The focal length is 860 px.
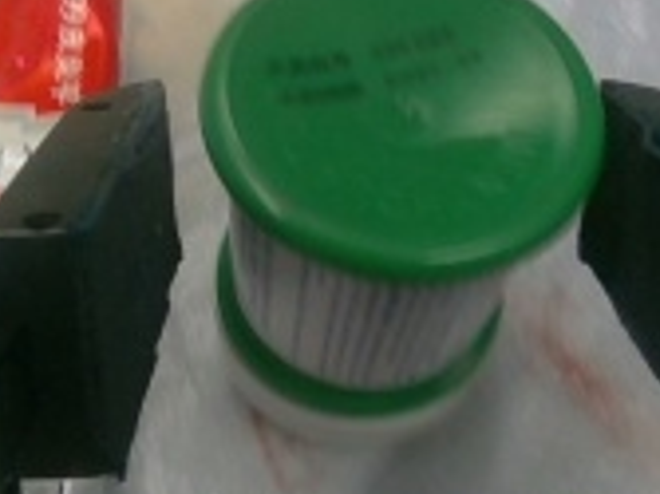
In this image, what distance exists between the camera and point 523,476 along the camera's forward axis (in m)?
0.12

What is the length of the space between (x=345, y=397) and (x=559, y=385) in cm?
4.1

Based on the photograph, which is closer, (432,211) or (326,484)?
(432,211)

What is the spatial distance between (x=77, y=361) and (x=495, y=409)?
0.07m

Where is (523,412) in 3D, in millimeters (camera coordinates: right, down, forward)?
(27, 23, 123)

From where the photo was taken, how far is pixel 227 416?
119 millimetres

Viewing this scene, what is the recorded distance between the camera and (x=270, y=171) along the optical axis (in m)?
0.07

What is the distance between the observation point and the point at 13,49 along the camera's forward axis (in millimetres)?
128

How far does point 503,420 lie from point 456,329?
3.9cm

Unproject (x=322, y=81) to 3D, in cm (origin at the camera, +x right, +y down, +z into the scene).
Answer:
(-0.1, -1.5, 7.7)

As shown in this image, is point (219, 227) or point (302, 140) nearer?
point (302, 140)

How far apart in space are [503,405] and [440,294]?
0.169 feet

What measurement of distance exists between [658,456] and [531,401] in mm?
19

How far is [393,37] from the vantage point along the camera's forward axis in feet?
0.26

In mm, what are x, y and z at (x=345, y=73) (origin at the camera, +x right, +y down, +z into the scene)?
(1, -16, 78)

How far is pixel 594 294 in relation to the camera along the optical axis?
0.13 meters

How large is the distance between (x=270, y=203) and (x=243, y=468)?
0.06 metres

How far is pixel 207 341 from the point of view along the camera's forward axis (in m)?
0.12

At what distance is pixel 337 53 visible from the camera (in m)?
0.08

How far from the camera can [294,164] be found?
0.07 metres
